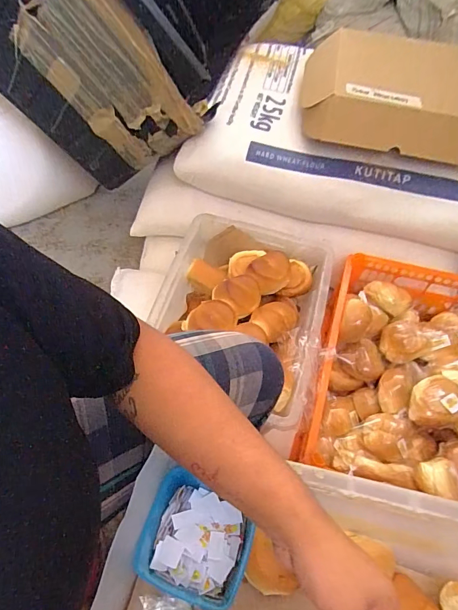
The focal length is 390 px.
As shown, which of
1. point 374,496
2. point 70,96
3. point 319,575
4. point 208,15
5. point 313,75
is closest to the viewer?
point 319,575

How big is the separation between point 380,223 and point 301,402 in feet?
1.387

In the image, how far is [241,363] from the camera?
0.441 m

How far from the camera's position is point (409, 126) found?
802mm

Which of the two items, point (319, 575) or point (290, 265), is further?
point (290, 265)

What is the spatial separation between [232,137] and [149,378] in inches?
25.76

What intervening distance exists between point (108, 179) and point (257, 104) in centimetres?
35.0

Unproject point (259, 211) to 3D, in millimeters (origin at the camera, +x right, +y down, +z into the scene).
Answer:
(45, -177, 885)

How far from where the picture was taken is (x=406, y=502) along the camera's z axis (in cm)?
31.0

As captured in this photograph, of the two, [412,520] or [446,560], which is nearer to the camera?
[412,520]

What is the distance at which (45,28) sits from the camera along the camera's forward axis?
691mm

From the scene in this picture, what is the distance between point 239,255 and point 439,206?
1.193 feet

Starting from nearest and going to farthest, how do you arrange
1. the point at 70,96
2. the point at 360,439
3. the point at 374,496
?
the point at 374,496
the point at 360,439
the point at 70,96

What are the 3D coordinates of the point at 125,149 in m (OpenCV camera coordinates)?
(-0.228, -0.300, 0.841)

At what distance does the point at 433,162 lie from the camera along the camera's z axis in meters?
0.812

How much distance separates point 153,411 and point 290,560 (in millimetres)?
145

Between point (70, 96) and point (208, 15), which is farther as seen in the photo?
point (208, 15)

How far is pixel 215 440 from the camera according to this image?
0.890 ft

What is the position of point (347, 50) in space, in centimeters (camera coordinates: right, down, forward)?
(19.1, -43.2, 83.6)

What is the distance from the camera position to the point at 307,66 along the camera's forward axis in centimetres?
90.6

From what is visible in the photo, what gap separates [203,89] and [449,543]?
867 millimetres

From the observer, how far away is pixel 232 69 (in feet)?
2.977

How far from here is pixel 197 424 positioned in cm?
27.6
